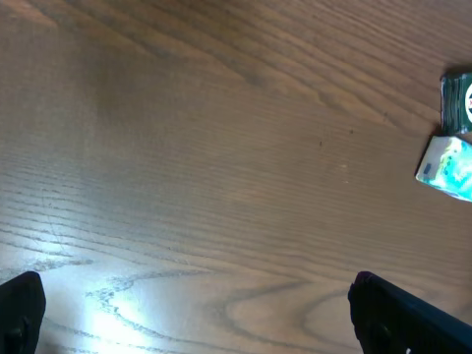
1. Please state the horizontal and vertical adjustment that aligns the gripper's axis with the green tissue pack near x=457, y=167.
11.4 in to the right; 2.8 in down
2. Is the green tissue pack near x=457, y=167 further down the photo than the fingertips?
no
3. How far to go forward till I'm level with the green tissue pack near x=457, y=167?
roughly 9.7 in
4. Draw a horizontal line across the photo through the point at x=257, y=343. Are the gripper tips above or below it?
above
